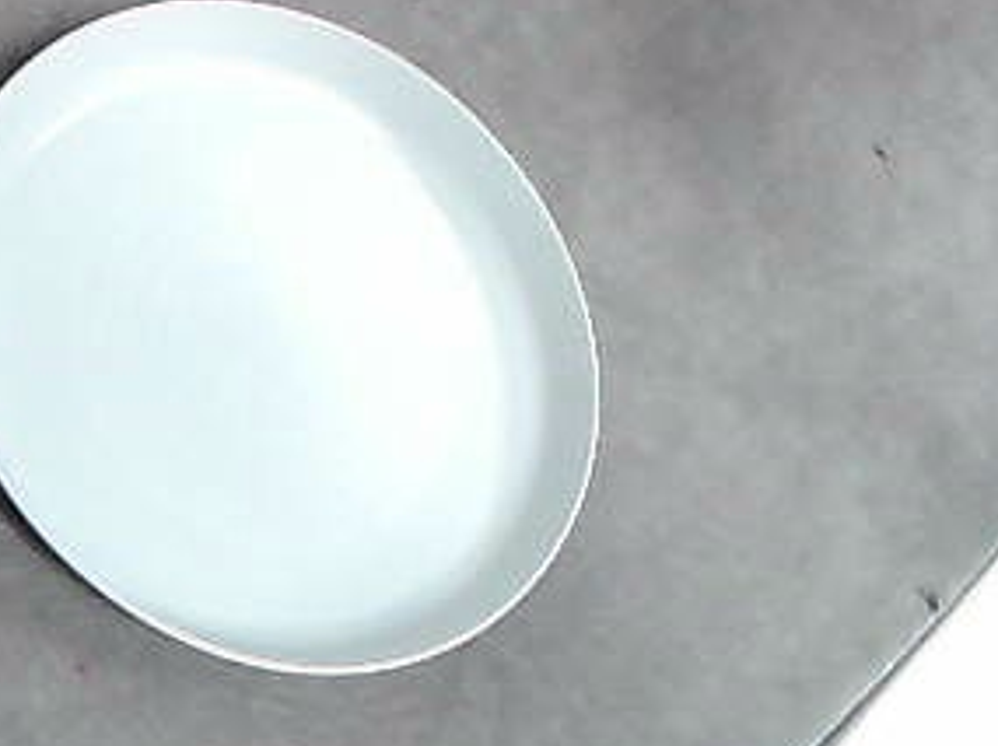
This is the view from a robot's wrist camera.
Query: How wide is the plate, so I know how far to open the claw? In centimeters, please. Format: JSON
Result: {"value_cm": 18.8}
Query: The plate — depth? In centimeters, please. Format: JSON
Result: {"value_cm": 40.3}
